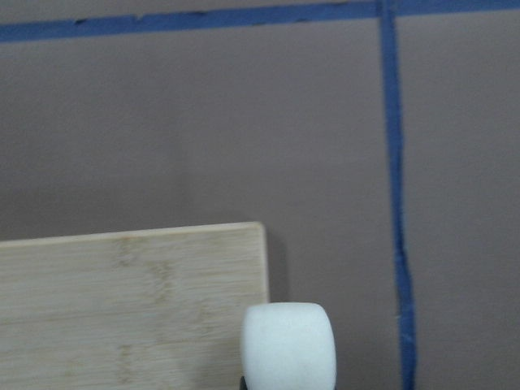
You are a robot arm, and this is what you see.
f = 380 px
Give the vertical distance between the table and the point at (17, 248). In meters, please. 0.018
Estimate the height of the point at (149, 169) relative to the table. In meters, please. 0.000
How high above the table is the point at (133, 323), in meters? 0.019
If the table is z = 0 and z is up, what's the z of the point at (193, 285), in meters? 0.019
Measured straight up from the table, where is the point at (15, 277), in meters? 0.018
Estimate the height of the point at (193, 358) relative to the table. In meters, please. 0.020
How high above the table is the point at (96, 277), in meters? 0.018
